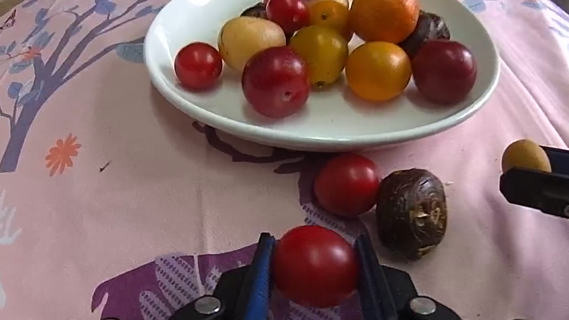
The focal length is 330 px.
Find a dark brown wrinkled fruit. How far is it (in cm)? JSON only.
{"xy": [411, 213], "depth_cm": 13.2}
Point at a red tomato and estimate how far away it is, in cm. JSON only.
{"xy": [315, 265], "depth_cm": 10.5}
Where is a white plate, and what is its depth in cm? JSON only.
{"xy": [474, 108], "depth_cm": 16.0}
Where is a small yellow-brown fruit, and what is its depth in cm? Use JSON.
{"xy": [525, 156], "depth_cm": 13.6}
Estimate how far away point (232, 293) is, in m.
0.088
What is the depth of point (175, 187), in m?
0.167
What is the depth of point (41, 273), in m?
0.130
